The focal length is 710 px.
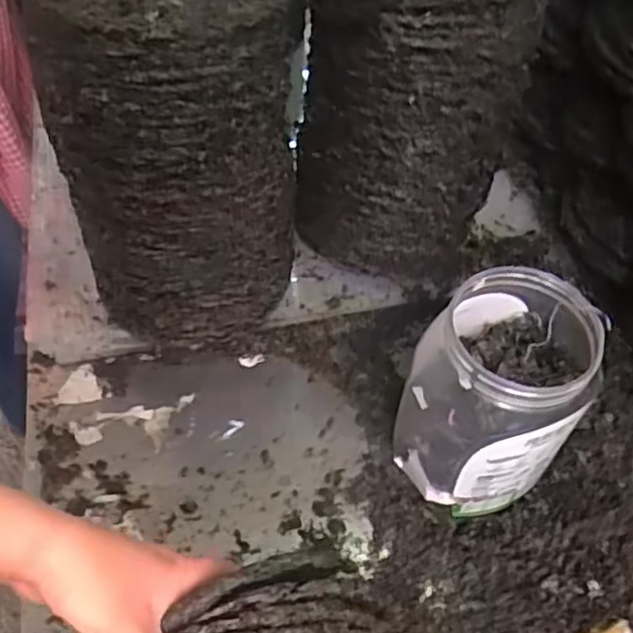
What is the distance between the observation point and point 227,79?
1.694ft

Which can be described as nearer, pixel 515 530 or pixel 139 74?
pixel 139 74

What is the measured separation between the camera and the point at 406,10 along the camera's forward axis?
541mm

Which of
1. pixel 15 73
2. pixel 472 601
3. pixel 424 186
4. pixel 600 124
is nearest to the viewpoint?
pixel 472 601

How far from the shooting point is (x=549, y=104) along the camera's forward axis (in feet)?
2.749

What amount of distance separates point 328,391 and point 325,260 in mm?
151

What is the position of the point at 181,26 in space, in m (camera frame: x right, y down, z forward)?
(-0.093, -0.199, 0.488)

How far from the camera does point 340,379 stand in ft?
2.312

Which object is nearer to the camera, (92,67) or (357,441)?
(92,67)

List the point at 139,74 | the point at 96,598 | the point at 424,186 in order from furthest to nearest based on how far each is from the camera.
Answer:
the point at 424,186
the point at 139,74
the point at 96,598

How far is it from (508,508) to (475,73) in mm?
367

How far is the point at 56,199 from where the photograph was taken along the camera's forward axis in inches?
33.59

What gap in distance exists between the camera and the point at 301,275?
2.540 feet

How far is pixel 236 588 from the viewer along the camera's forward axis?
0.392m

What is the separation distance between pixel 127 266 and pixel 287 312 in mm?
185

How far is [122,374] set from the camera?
0.703 meters

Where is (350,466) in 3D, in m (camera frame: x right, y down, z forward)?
(0.031, 0.138, 0.645)

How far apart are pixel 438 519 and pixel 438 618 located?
8.0cm

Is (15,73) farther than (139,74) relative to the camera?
Yes

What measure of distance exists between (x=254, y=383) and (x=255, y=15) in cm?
34.4

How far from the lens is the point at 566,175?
0.810 metres

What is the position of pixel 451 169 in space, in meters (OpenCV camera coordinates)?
(0.122, -0.132, 0.639)

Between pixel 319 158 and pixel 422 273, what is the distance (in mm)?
171
